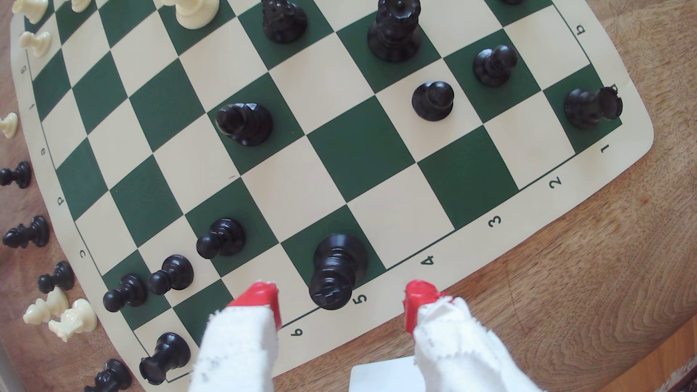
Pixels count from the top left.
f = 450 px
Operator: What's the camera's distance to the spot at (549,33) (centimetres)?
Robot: 18.9 cm.
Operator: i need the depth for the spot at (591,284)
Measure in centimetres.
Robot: 20.7 cm.
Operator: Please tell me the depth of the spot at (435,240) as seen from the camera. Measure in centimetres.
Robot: 20.4 cm.
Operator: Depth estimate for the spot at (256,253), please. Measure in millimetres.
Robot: 207 mm.
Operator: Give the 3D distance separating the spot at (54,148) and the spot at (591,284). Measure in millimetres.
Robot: 319 mm.
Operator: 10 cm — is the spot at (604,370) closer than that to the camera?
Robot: No.
